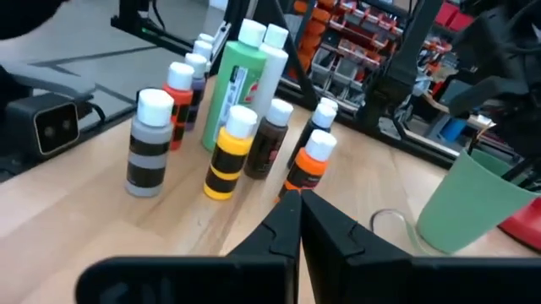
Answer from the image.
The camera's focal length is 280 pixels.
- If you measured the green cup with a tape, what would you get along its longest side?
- about 132 mm
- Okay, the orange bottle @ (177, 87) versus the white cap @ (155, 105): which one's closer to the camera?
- the white cap
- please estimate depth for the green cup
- about 304 mm
